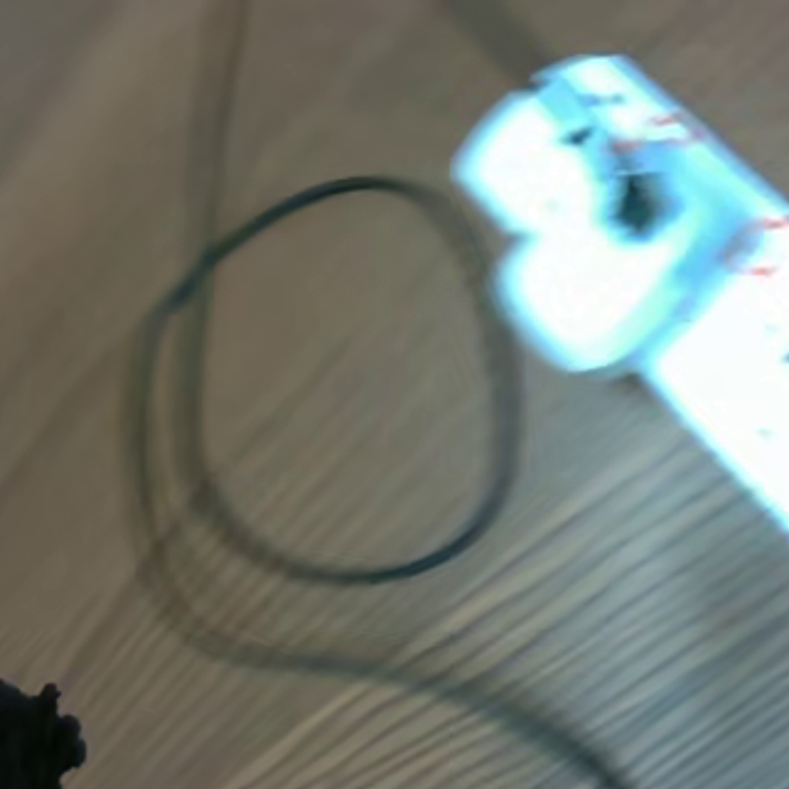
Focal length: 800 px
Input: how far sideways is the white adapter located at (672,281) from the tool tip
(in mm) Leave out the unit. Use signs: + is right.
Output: 66
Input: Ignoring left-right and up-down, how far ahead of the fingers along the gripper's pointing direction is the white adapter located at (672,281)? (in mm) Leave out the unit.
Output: 159
